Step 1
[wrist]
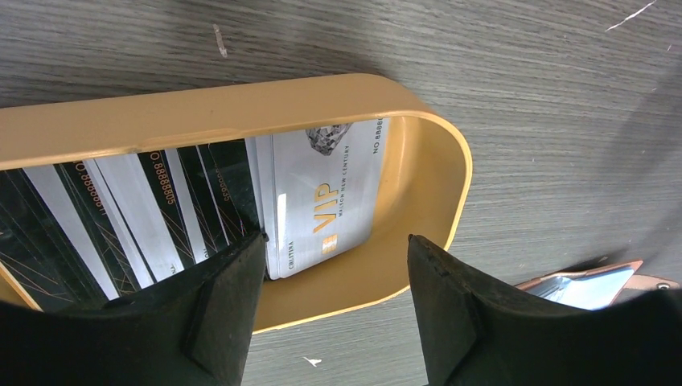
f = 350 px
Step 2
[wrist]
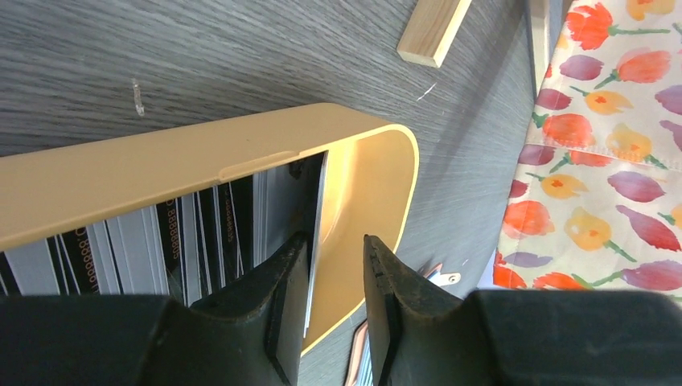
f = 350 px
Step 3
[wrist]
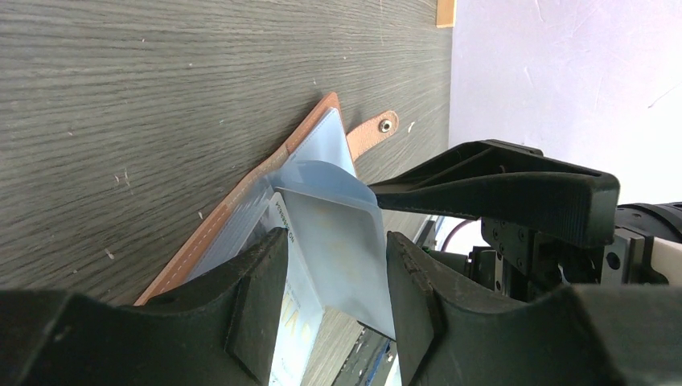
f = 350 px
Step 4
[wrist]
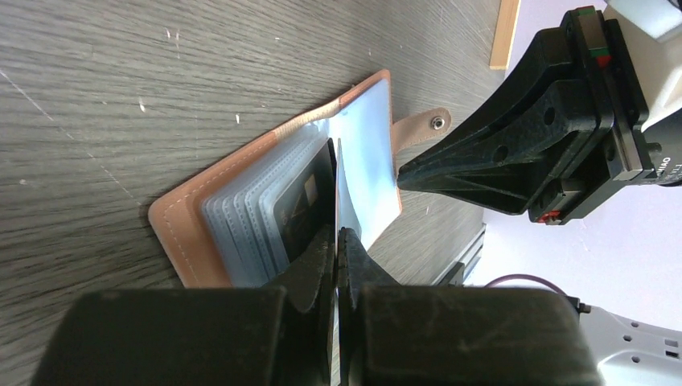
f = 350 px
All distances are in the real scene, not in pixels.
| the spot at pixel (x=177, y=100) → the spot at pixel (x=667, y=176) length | 0.209 m |
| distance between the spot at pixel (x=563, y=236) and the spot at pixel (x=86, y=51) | 0.715 m |
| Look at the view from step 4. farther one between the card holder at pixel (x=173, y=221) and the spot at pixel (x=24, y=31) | the card holder at pixel (x=173, y=221) |
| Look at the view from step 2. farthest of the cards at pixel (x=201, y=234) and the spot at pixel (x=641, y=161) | the spot at pixel (x=641, y=161) |
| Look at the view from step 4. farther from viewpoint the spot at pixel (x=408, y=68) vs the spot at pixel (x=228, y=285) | the spot at pixel (x=408, y=68) |
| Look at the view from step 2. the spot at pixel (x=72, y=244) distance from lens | 0.081 m |
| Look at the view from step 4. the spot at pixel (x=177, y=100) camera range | 0.105 m |
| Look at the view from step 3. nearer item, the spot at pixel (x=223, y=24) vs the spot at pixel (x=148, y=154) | the spot at pixel (x=148, y=154) |
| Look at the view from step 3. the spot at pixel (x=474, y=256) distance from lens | 0.441 m |
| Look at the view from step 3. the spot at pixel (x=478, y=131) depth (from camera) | 0.654 m |
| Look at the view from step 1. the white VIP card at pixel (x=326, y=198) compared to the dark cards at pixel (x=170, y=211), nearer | the dark cards |
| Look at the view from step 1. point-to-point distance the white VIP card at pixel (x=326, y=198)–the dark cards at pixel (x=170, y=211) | 0.061 m |
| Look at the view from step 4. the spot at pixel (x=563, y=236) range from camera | 0.619 m |
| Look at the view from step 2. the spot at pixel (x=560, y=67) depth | 0.256 m |
